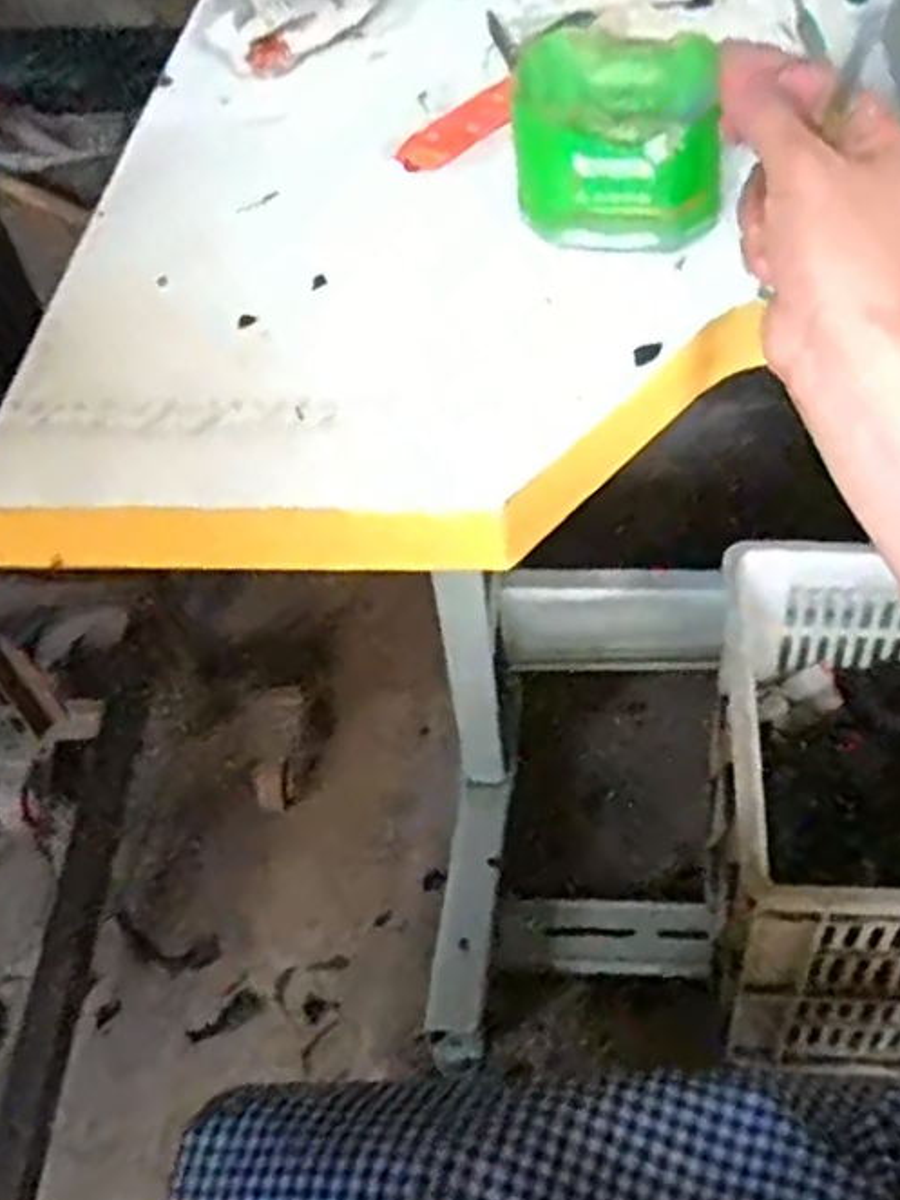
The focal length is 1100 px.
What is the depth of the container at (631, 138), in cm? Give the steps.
Opposite edges: (597, 25), (597, 250)
Physical size ~ 9.9 cm
Size in pixels = 250 - 25 = 225 px
Depth = focal length * physical size / size in pixels = 1100 * 9.9 / 225 = 48.4 cm
